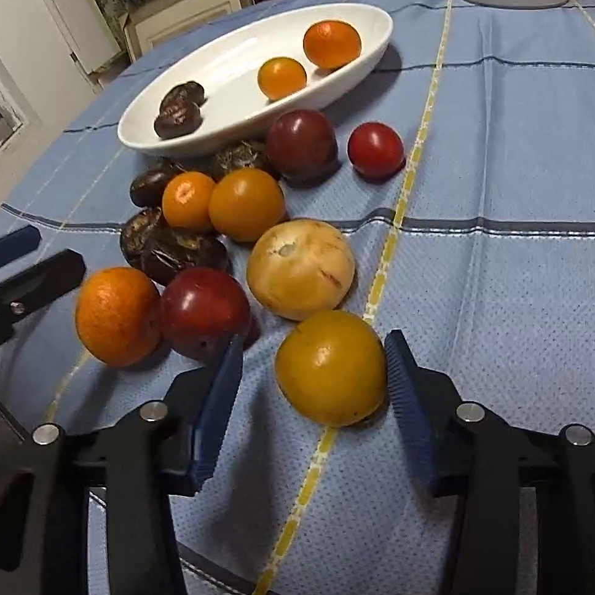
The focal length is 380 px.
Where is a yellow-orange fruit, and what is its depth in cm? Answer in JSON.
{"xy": [329, 367], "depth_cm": 10.6}
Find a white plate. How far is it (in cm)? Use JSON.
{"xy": [249, 128], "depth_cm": 21.9}
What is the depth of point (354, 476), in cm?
10.9
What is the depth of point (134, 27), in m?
1.260
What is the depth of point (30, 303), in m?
0.122
